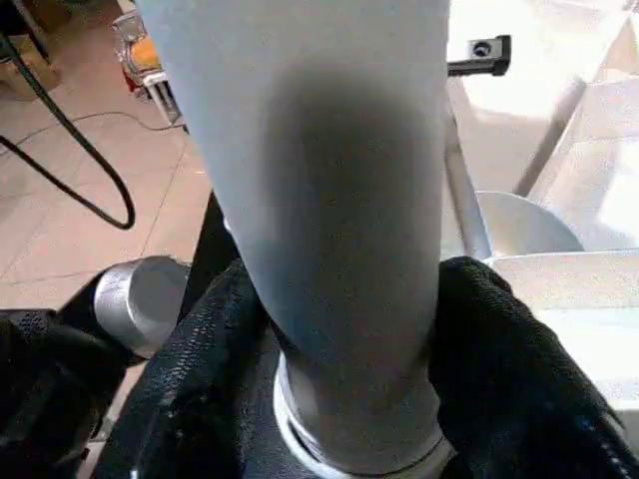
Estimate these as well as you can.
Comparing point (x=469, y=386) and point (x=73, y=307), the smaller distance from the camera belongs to point (x=469, y=386).
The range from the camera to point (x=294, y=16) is 46 mm.
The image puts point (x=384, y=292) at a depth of 73 mm.
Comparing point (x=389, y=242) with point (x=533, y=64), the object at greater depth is point (x=533, y=64).
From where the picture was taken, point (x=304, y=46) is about 48 mm away.
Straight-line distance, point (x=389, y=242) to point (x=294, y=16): 37 mm.
